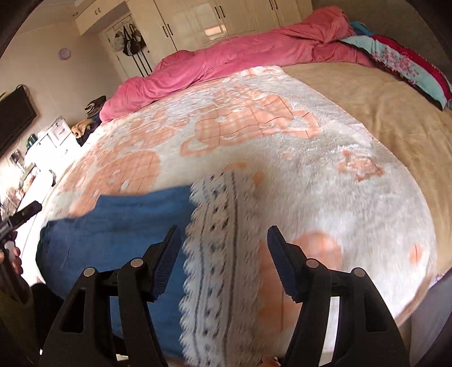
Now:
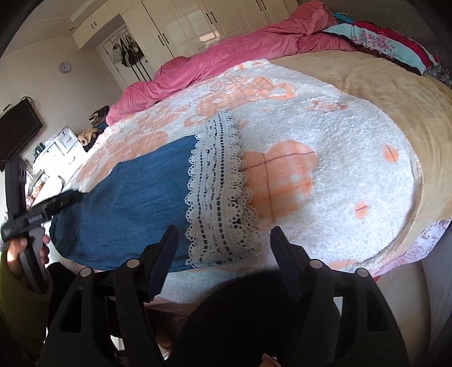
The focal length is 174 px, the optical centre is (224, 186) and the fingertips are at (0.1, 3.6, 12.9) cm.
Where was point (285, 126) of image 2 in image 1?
[314, 202]
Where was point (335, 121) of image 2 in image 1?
[371, 200]
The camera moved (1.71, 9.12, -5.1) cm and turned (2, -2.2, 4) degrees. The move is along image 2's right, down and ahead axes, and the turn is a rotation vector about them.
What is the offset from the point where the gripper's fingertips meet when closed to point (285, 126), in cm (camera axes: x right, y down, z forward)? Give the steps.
In image 1: (314, 202)
Lens distortion: too large to triangulate
Depth by eye ≈ 20.6 cm
Right of the camera ≈ 8.0 cm
Down from the camera ≈ -7.8 cm
From the fingertips = (right, down, depth) - fingertips = (8.0, -7.8, 20.6) - (0.1, 3.6, 12.9) = (7.9, -11.4, 7.7) cm
Is that point where the fingertips would close? no
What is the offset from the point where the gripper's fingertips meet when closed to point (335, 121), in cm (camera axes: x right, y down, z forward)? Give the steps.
In image 1: (371, 200)
Lens distortion: too large to triangulate
Depth by eye ≈ 17.7 cm
Right of the camera ≈ 14.2 cm
Down from the camera ≈ -8.3 cm
From the fingertips = (right, down, depth) - fingertips = (14.2, -8.3, 17.7) - (0.1, 3.6, 12.9) = (14.1, -11.9, 4.8) cm
Is that point where the fingertips would close? no
